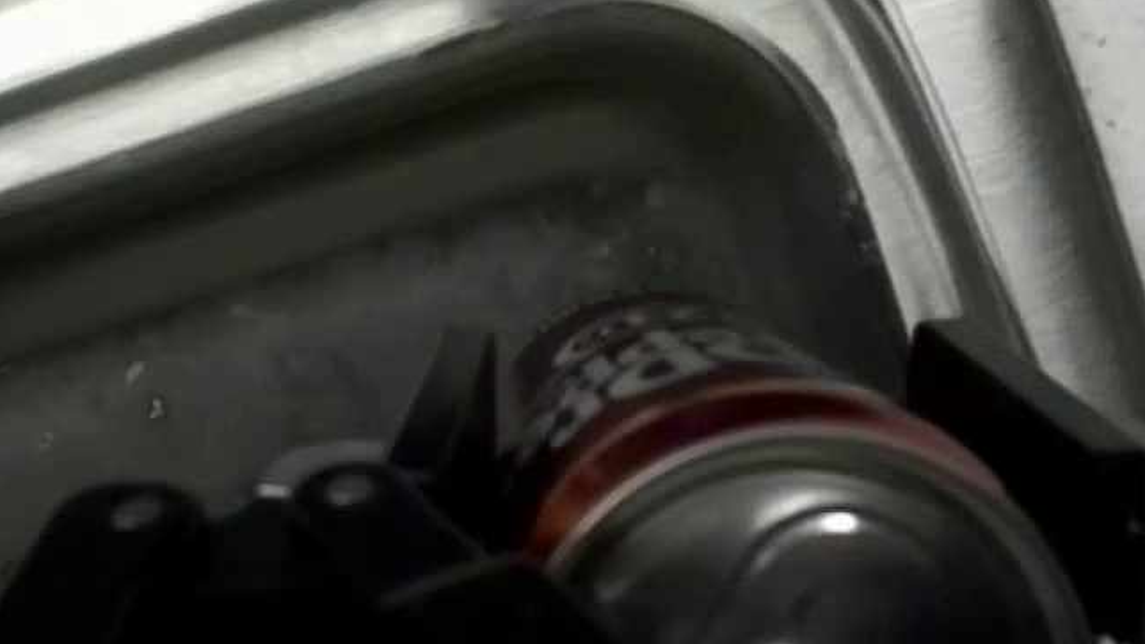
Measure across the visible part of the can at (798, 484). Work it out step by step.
Actual size ≈ 4.5 cm
Endpoints: (522, 482), (1000, 486)
Size in pixels = √((1000 - 522)² + (486 - 482)²) = 478 px
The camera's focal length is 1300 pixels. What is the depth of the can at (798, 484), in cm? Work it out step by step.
Distance from the camera = focal length × actual size / size in pixels = 1300 × 4.5 / 478 = 12.2 cm
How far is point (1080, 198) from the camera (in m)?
0.276
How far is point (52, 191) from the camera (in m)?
0.282
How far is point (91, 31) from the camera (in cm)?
27.4
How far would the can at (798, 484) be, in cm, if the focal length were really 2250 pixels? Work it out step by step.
Distance from the camera = focal length × actual size / size in pixels = 2250 × 4.5 / 478 = 21.2 cm
